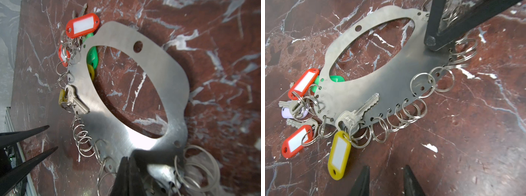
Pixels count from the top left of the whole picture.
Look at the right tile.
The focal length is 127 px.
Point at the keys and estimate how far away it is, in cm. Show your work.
Location: (344, 118)
Edges: (337, 129), (377, 93)
Apparent span = √((377 − 337)² + (129 − 93)²) = 54 px
Real span ≈ 5.2 cm
Distance from the camera = focal length × real span / apparent span = 127 × 5.2 / 54 = 12.2 cm
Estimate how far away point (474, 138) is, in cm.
10.6
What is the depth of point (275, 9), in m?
0.24
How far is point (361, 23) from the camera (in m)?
0.17
